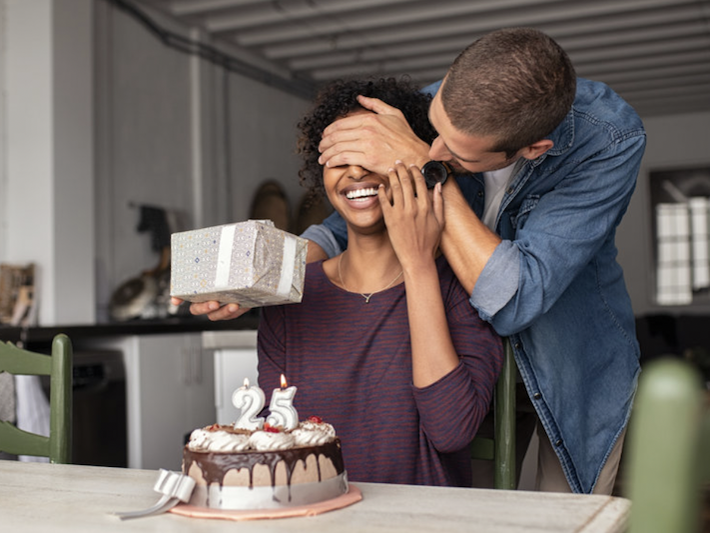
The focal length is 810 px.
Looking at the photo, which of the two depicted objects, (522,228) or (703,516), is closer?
(703,516)

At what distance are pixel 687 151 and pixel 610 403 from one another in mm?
7935

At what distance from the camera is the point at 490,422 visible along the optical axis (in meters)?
1.70

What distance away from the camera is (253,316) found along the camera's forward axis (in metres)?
4.42

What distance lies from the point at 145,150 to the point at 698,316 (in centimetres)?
537

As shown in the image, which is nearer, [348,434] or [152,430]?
[348,434]

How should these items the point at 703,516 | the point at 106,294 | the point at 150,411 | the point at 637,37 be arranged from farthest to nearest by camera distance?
the point at 637,37
the point at 106,294
the point at 150,411
the point at 703,516

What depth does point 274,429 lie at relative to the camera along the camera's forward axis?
100 centimetres

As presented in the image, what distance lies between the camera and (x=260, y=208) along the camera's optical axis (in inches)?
259

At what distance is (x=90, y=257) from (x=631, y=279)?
6.31 m

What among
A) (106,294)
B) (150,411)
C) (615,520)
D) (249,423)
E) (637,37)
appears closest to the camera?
(615,520)

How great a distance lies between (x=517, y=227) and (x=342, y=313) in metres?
0.37

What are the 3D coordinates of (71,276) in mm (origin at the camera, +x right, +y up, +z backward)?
(-1516, -53, -4324)

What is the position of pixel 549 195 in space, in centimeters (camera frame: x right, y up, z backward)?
(35, 13, -146)

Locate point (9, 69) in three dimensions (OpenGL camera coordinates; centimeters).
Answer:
(-184, 105, -430)

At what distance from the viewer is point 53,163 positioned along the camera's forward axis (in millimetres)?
4191

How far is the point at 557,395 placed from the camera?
1486mm

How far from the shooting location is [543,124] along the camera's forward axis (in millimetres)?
1260

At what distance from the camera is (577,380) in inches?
59.4

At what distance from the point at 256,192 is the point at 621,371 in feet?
17.4

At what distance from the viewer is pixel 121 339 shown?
3982mm

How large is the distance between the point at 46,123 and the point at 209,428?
3.60 meters

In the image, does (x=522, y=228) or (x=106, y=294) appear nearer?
(x=522, y=228)
